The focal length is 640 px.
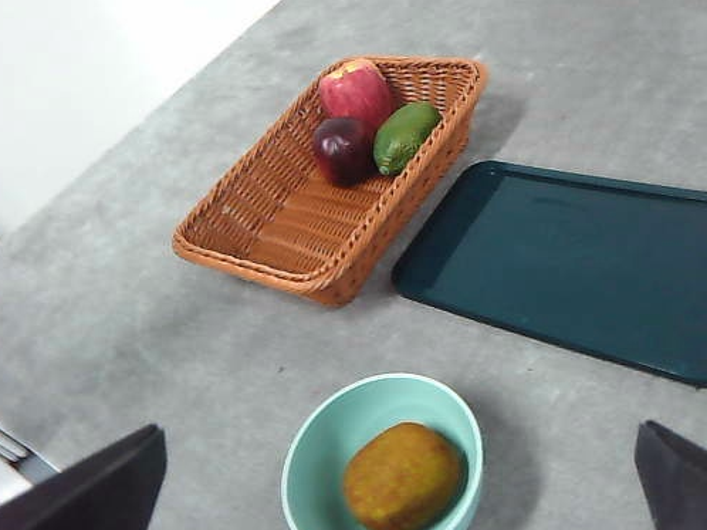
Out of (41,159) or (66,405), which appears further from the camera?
(41,159)

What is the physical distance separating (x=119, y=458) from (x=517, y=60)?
67.1 centimetres

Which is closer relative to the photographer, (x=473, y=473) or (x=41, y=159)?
(x=473, y=473)

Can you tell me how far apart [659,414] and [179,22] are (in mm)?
1301

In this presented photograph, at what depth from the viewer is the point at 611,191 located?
1.673 ft

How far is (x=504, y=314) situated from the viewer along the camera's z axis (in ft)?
1.524

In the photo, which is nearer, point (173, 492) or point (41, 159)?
point (173, 492)

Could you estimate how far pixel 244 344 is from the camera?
0.546 metres

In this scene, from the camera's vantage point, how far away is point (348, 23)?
2.952 feet

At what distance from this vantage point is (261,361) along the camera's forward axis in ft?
1.728

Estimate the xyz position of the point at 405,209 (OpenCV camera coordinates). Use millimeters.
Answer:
(45, -48, 556)

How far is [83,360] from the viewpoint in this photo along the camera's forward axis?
1.995 feet

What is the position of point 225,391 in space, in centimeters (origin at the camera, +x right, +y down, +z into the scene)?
(-10.3, 10.2, 51.9)

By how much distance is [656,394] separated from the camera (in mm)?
386

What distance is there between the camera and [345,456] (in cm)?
41.5

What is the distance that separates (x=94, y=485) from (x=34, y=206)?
157.4 centimetres

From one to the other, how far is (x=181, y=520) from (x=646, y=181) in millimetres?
437

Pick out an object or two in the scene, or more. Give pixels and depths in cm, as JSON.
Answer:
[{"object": "dark flat tray", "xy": [601, 265], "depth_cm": 46.3}]
